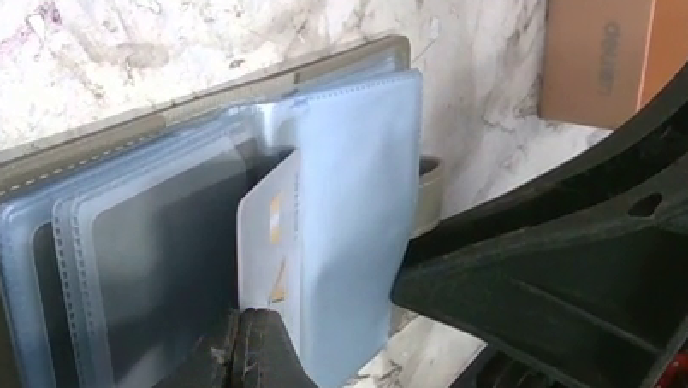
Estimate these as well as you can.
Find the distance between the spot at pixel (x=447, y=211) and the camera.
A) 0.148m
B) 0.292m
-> B
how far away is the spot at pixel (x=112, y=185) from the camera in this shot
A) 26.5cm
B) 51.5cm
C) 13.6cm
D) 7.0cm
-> C
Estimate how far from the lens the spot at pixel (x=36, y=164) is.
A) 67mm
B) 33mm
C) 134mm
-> C
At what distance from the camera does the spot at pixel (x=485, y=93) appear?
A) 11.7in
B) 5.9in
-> A
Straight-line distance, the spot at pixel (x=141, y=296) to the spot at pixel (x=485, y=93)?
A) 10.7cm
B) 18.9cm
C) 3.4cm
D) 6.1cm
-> B
